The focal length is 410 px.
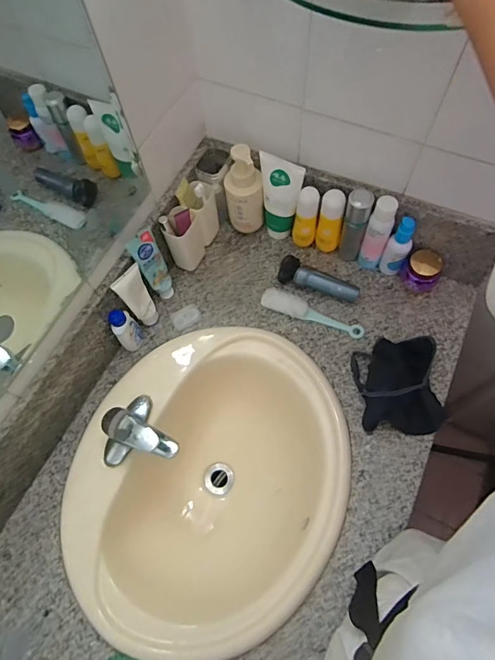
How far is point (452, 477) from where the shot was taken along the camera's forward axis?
1.206 meters

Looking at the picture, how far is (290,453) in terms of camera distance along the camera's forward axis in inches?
30.64

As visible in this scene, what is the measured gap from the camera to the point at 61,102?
85.9 centimetres

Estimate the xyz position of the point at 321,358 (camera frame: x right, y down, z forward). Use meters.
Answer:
(0.137, 0.053, 0.763)

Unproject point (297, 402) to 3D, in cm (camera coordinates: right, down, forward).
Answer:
(9.2, 13.2, 74.9)

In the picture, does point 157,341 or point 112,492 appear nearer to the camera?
point 112,492

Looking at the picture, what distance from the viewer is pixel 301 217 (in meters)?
0.802

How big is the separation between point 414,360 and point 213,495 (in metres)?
0.457

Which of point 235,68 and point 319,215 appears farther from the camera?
point 319,215

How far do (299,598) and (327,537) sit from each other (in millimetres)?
95

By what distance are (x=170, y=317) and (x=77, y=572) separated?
454mm

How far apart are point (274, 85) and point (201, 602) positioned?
888 mm

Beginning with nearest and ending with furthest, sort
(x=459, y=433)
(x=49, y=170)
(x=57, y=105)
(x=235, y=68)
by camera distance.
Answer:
(x=235, y=68) → (x=57, y=105) → (x=49, y=170) → (x=459, y=433)

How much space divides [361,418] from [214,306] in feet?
1.157

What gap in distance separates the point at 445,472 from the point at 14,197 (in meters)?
1.371

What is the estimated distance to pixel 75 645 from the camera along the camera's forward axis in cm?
60.6

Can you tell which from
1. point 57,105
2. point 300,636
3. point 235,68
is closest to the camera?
point 300,636

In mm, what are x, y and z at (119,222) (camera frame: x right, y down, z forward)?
(-218, -183, 703)

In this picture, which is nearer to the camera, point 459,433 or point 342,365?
point 342,365

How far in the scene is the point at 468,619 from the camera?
24.2 centimetres

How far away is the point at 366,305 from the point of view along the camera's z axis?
804 mm

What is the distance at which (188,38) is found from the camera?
2.144 ft

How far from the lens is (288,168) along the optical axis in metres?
0.726
